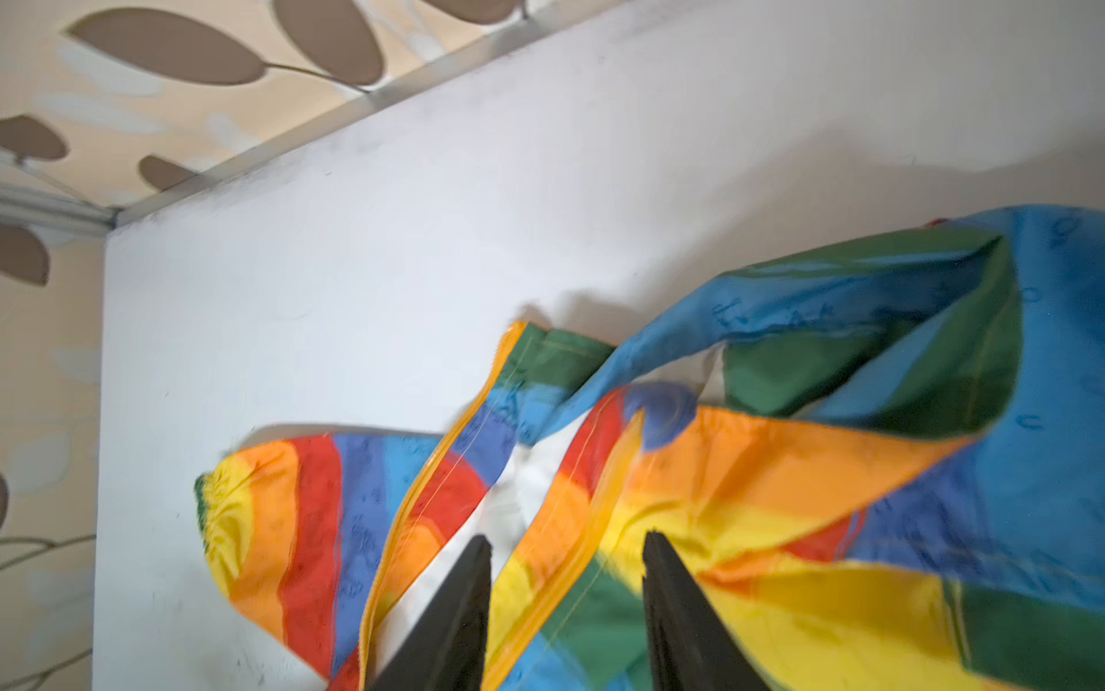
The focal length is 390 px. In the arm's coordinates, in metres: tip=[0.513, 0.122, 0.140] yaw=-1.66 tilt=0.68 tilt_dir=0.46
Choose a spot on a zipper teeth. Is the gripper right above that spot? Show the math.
Zipper teeth: pixel (508, 341)
Where the gripper would land: (653, 458)
Gap right in the image ≈ -0.088 m
Gap up in the image ≈ 0.062 m
Image right, in the arm's axes = (cos(yaw), sin(yaw)) = (cos(-1.66), sin(-1.66)) = (-0.089, -0.996)
Image up, in the arm's axes = (-sin(yaw), cos(yaw)) = (0.996, -0.089)
Move = gap right × image right + gap up × image up = -0.088 × (-0.089, -0.996) + 0.062 × (0.996, -0.089) = (0.070, 0.082) m
New position = tip + move = (0.513, 0.122) + (0.070, 0.082) = (0.583, 0.204) m
Length of the move = √(0.070² + 0.082²) = 0.108 m
Lined up (within 0.02 m)? 0.108 ≥ 0.02, so no
